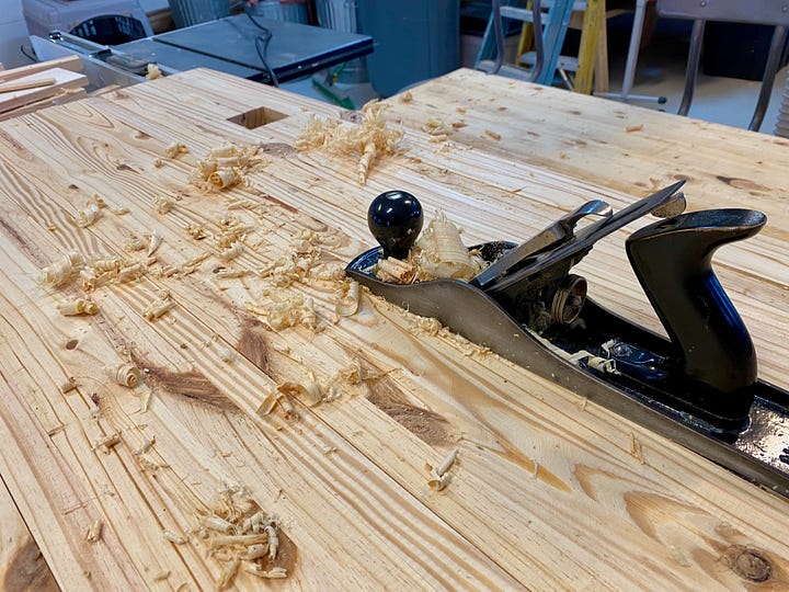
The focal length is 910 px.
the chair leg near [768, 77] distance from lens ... 2.15 metres
